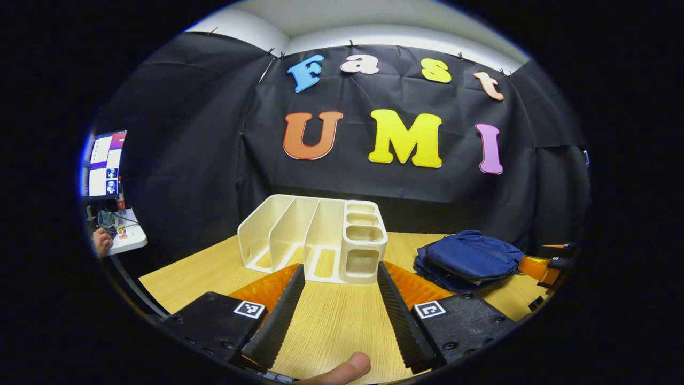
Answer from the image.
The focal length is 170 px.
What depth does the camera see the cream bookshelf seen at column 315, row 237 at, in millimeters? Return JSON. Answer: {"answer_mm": 539}
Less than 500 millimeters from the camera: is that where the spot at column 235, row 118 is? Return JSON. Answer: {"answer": false}
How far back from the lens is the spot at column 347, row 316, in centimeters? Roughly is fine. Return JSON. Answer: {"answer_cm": 24}
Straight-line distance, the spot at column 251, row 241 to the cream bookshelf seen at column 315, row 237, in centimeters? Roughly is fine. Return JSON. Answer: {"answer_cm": 22}
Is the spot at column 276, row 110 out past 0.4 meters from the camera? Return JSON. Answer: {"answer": true}
